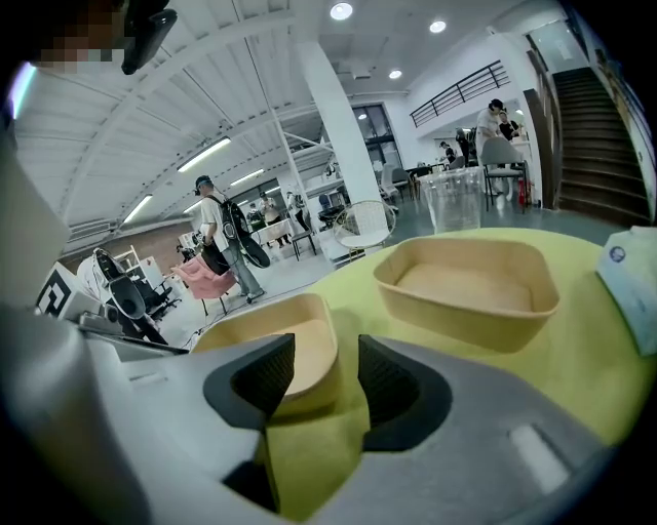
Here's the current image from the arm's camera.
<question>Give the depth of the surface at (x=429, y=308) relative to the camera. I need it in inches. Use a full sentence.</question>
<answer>Seen from the camera, the surface at (x=429, y=308) lies at a depth of 4.0 in.</answer>
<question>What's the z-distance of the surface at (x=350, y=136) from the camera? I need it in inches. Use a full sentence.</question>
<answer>From where the picture was taken, the surface at (x=350, y=136) is about 48.1 in away.</answer>
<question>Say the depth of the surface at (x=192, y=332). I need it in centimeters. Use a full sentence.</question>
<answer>The z-distance from the camera to the surface at (x=192, y=332) is 162.4 cm.</answer>
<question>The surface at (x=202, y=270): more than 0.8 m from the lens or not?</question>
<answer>yes</answer>
